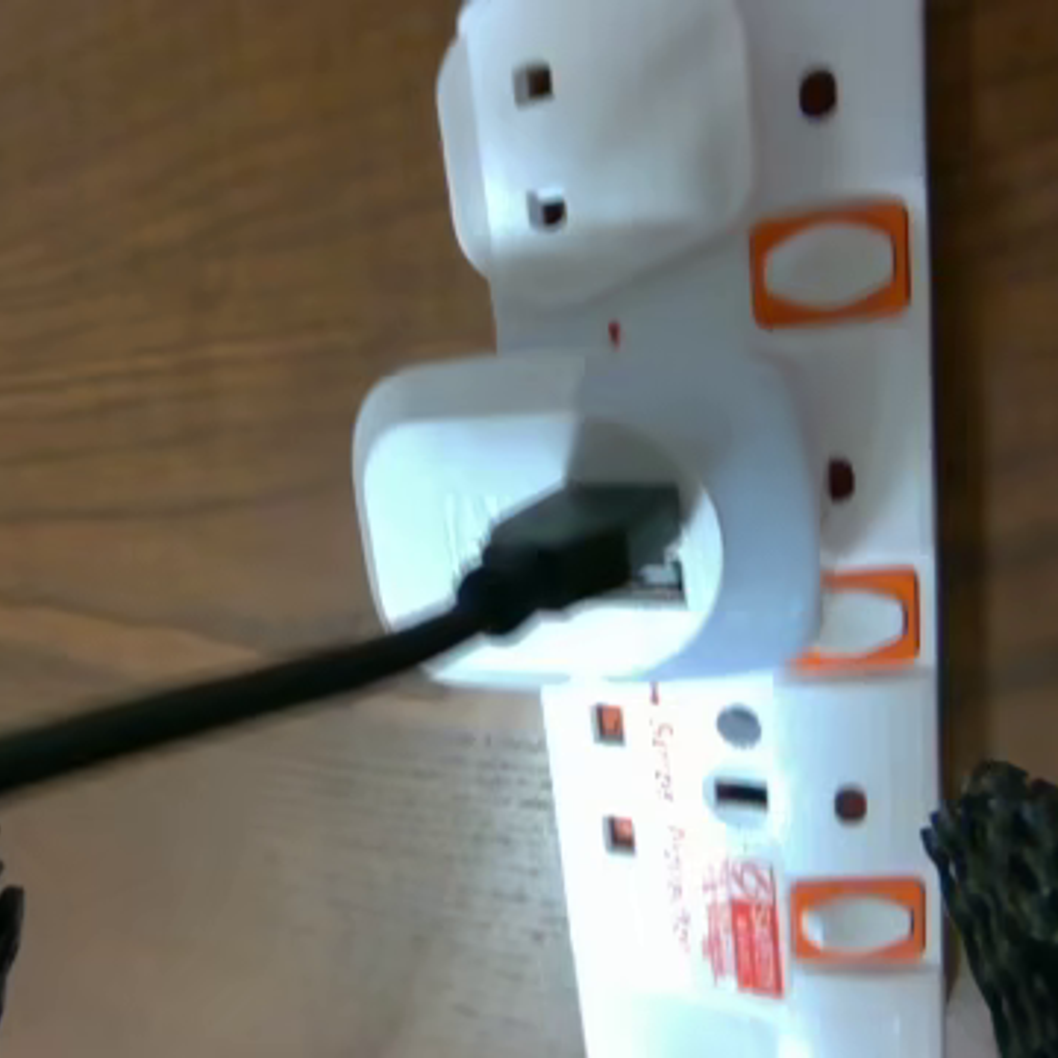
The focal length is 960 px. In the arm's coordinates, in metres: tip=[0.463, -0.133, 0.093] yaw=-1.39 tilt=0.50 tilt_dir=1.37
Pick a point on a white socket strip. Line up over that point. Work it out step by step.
White socket strip: pixel (747, 789)
Going straight down, the gripper lands at: (583, 700)
Offset right in the picture ≈ 0.020 m
Offset up in the picture ≈ -0.026 m
Picture right, in the arm's axes = (cos(yaw), sin(yaw)) = (cos(-1.39), sin(-1.39)) = (0.180, -0.984)
Picture up, in the arm's axes = (-sin(yaw), cos(yaw)) = (0.984, 0.180)
Move = offset right × picture right + offset up × picture up = 0.020 × (0.180, -0.984) + (-0.026) × (0.984, 0.180) = (-0.022, -0.024) m
New position = tip + move = (0.463, -0.133) + (-0.022, -0.024) = (0.441, -0.157) m
Distance to move = √((-0.022)² + (-0.024)²) = 0.033 m
Lined up to begin with (within 0.02 m)? 0.033 ≥ 0.02, so no
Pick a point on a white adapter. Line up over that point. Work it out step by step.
White adapter: pixel (492, 427)
Going straight down, the gripper lands at: (583, 700)
Offset right in the picture ≈ -0.013 m
Offset up in the picture ≈ 0.038 m
Picture right, in the arm's axes = (cos(yaw), sin(yaw)) = (cos(-1.39), sin(-1.39)) = (0.180, -0.984)
Picture up, in the arm's axes = (-sin(yaw), cos(yaw)) = (0.984, 0.180)
Move = offset right × picture right + offset up × picture up = -0.013 × (0.180, -0.984) + 0.038 × (0.984, 0.180) = (0.035, 0.020) m
New position = tip + move = (0.463, -0.133) + (0.035, 0.020) = (0.498, -0.113) m
Distance to move = √(0.035² + 0.020²) = 0.040 m
Lined up to begin with (within 0.02 m)? 0.040 ≥ 0.02, so no
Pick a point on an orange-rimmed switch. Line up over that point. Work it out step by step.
Orange-rimmed switch: pixel (859, 915)
Going straight down, the gripper lands at: (583, 700)
Offset right in the picture ≈ 0.040 m
Offset up in the picture ≈ -0.045 m
Picture right, in the arm's axes = (cos(yaw), sin(yaw)) = (cos(-1.39), sin(-1.39)) = (0.180, -0.984)
Picture up, in the arm's axes = (-sin(yaw), cos(yaw)) = (0.984, 0.180)
Move = offset right × picture right + offset up × picture up = 0.040 × (0.180, -0.984) + (-0.045) × (0.984, 0.180) = (-0.037, -0.047) m
New position = tip + move = (0.463, -0.133) + (-0.037, -0.047) = (0.426, -0.180) m
Distance to move = √((-0.037)² + (-0.047)²) = 0.060 m
Lined up to begin with (within 0.02 m)? 0.060 ≥ 0.02, so no
